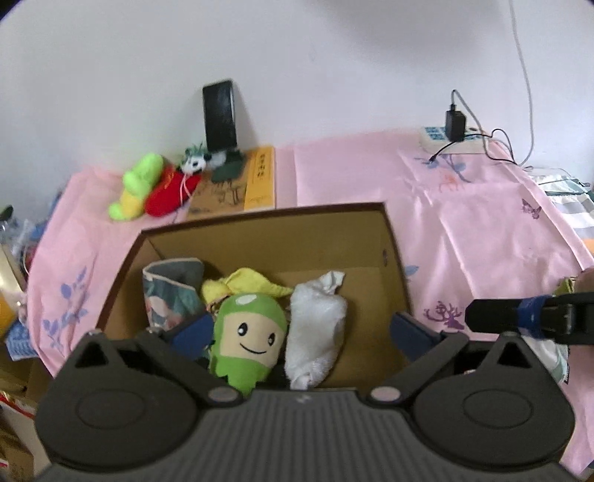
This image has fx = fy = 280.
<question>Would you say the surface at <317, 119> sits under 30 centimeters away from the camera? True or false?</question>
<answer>False.</answer>
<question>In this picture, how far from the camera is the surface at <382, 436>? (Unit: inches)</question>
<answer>1.8 inches.</answer>
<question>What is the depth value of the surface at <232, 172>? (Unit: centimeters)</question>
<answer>58.0 centimeters.</answer>
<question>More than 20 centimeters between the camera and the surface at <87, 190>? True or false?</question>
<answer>True.</answer>
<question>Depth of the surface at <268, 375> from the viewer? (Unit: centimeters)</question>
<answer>25.9 centimeters.</answer>
